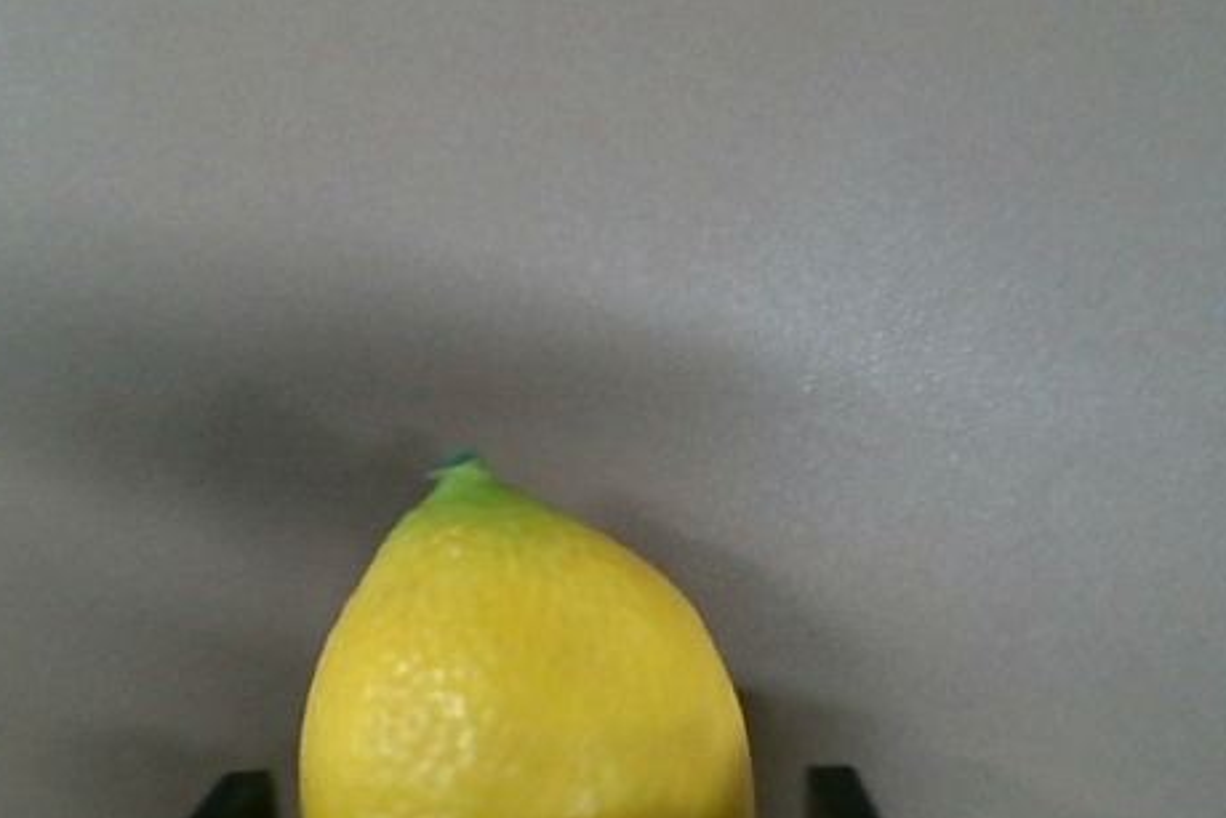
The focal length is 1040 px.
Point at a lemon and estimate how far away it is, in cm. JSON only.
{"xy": [526, 776], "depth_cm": 11.9}
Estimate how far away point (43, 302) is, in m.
0.167
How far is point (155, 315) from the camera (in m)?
0.167
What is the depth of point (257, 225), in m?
0.166
